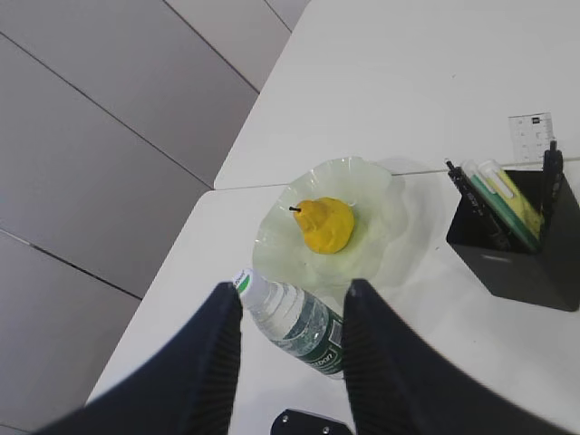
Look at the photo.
Q: How much more forward travel do the fingers need to be level with the yellow pear, in m?
A: 0.395 metres
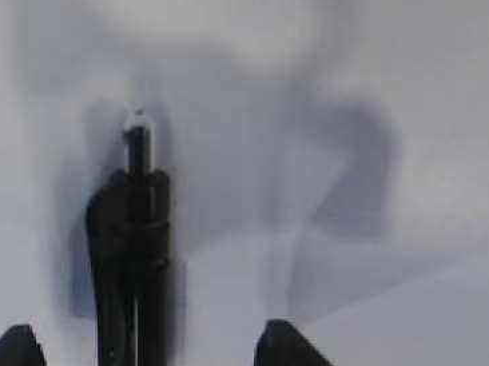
Q: How much more forward travel do the fingers need to be level with the black pen at (128, 210), in m?
A: 0.009 metres
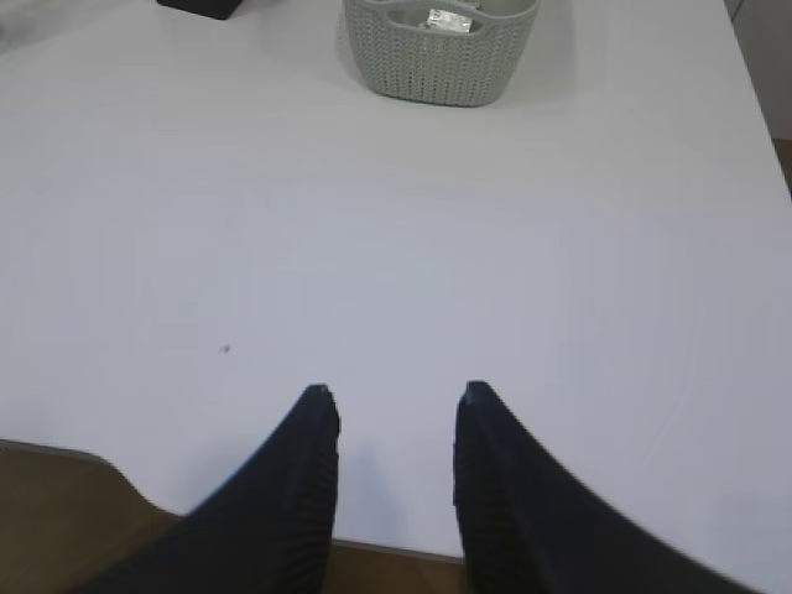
Q: How much more forward travel do the fingers need to be level with the basket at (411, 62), in m?
A: 0.400 metres
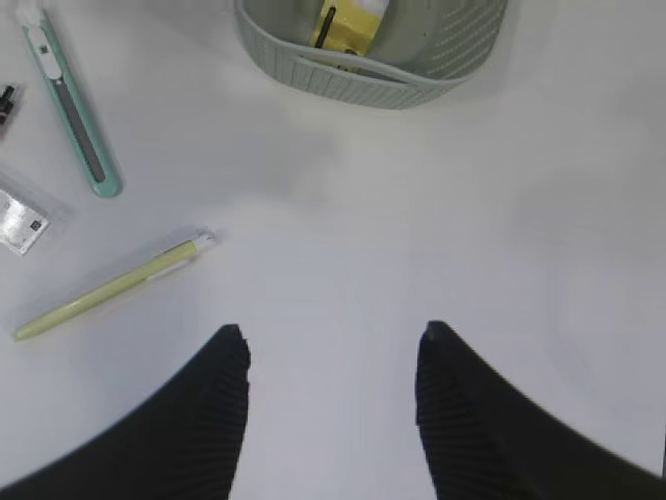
Q: How much more forward travel do the fingers need to be level with the yellow-green pen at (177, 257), in m?
A: 0.186 metres
